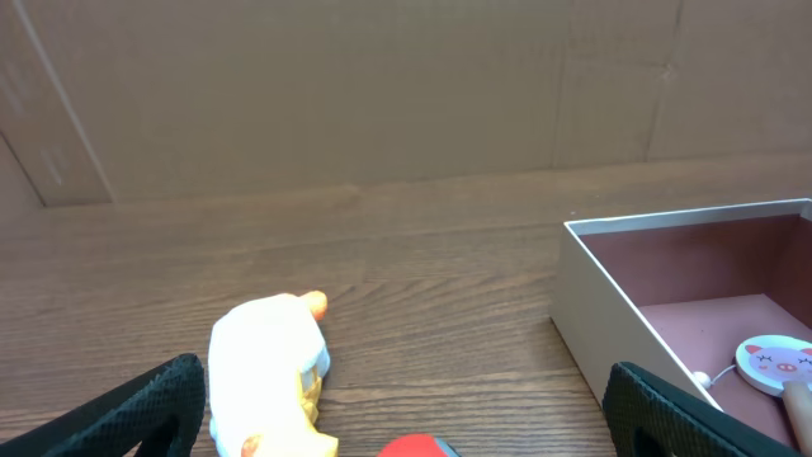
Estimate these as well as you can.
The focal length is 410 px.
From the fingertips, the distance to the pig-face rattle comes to 31 centimeters.
